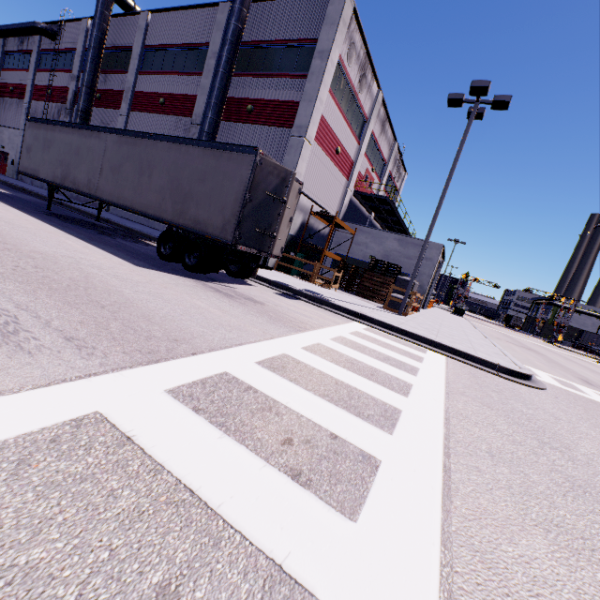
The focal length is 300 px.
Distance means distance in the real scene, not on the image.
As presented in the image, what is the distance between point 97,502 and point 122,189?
1234 cm

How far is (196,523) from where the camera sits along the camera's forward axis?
5.26ft

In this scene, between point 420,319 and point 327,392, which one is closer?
point 327,392

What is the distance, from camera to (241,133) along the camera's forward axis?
60.6ft

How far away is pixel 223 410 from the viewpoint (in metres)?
2.70

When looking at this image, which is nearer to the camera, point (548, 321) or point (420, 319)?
point (420, 319)

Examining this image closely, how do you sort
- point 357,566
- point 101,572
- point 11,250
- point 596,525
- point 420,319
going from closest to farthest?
point 101,572
point 357,566
point 596,525
point 11,250
point 420,319

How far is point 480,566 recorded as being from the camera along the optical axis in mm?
1897

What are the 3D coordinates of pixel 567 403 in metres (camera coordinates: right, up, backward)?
(6.82, -2.64, -7.65)

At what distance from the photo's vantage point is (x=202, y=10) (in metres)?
20.0

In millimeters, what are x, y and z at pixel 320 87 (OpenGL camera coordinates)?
(1075, 11325, -16000)

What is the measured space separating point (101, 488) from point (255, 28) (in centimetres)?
2398

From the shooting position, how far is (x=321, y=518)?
1.88m

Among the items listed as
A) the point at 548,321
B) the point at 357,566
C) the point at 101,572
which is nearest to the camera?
the point at 101,572

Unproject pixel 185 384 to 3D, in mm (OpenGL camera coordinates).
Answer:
(-1116, -824, -2914)

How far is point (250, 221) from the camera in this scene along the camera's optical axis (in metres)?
8.80

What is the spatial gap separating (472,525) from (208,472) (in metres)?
1.99

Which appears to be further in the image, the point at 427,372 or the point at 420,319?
the point at 420,319

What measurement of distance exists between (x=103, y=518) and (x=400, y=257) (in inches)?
886

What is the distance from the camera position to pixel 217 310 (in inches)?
234

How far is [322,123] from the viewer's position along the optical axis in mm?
17750

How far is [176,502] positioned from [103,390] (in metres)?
1.26

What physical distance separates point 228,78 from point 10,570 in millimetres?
21201
